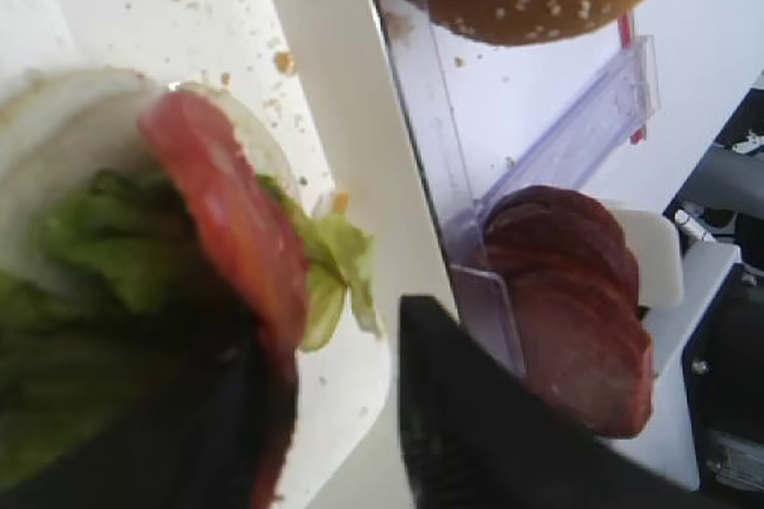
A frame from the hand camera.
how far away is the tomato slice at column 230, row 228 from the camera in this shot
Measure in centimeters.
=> about 10.6 cm
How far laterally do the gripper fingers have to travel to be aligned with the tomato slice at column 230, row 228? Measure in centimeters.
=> left: 1.5 cm
